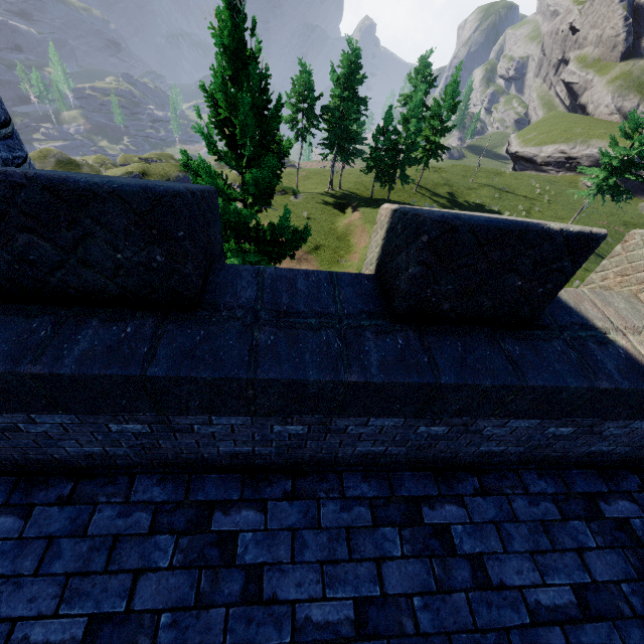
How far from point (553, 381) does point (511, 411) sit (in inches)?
17.1

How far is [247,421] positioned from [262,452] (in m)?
0.65

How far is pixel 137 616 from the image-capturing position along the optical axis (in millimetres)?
2557

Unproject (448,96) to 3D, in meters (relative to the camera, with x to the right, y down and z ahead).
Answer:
(13.30, -23.79, 33.91)

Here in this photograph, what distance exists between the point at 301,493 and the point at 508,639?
2109mm

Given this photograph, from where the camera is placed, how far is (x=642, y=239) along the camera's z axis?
3.60 meters

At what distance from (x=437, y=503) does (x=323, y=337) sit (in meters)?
2.34

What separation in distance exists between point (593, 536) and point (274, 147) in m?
9.63

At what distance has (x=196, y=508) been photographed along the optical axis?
3123mm

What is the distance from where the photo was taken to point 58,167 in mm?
36688

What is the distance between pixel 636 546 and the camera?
3.40m

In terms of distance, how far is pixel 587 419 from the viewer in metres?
3.02

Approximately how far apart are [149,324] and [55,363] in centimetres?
60

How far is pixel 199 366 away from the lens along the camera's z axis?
2236 mm

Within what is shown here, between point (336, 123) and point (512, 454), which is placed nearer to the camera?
point (512, 454)

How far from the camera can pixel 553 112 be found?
63.2m

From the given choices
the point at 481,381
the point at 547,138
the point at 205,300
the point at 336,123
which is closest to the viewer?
the point at 481,381

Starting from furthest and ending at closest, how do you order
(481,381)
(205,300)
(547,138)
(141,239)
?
(547,138) > (205,300) > (481,381) > (141,239)

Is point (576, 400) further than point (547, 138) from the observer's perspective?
No

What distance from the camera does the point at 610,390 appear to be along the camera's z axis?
8.69ft

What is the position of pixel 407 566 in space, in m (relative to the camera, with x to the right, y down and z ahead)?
(0.79, 2.28, 3.01)

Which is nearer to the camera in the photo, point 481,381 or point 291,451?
point 481,381

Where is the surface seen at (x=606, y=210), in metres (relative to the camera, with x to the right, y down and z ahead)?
(40.03, -15.66, 45.34)
